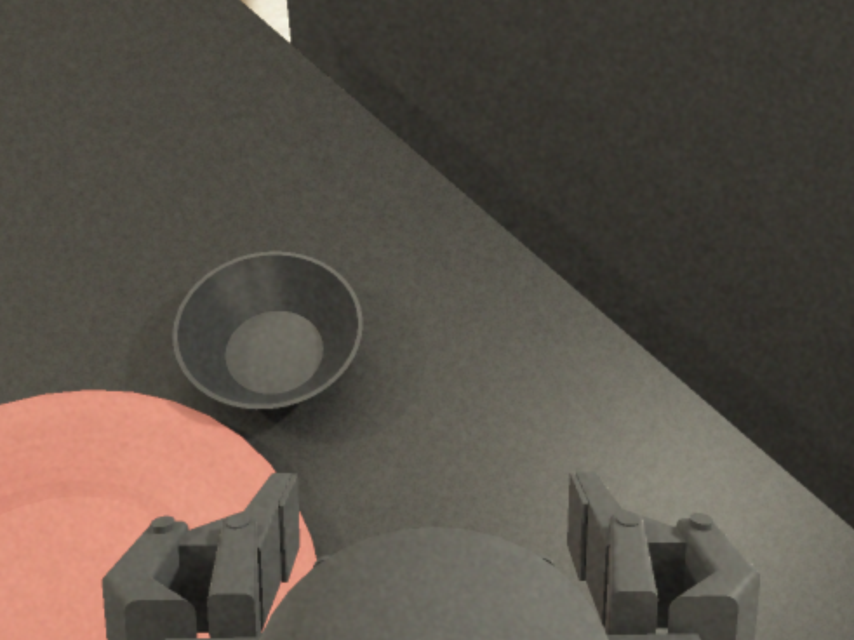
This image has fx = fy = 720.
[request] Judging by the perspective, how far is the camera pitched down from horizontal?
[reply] approximately 57 deg
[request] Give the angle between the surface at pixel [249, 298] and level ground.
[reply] approximately 52 deg
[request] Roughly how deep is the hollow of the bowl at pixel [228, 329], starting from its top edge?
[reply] approximately 3.1 cm
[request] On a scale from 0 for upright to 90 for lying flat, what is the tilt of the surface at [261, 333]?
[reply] approximately 90 deg
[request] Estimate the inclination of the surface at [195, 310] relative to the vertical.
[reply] approximately 33 deg
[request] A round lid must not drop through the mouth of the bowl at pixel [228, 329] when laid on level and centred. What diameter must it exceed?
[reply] approximately 10.4 cm
